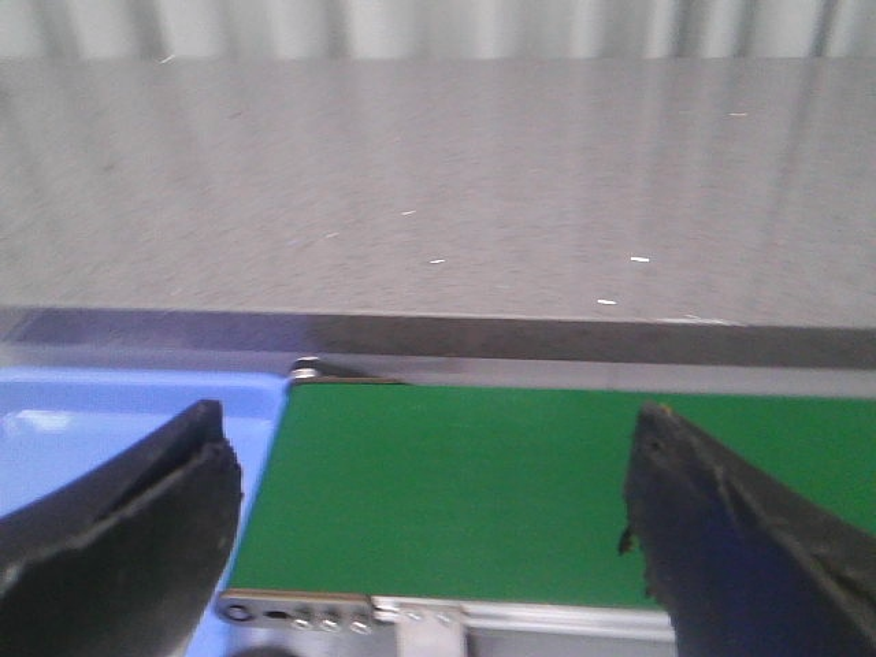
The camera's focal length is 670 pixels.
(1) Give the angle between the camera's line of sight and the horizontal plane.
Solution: approx. 38°
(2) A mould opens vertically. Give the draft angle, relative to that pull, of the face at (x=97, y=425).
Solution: approx. 89°
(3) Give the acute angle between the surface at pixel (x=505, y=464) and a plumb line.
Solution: approx. 88°
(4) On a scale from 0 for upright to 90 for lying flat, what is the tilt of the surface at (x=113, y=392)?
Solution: approx. 8°
